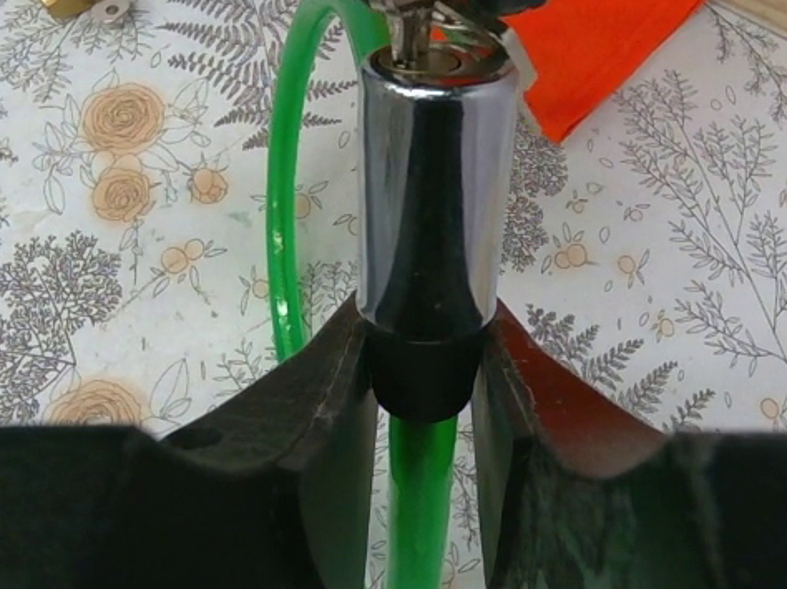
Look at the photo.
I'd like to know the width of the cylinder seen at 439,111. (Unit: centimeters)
approximately 2.0 centimeters
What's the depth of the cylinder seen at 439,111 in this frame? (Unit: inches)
approximately 3.5 inches
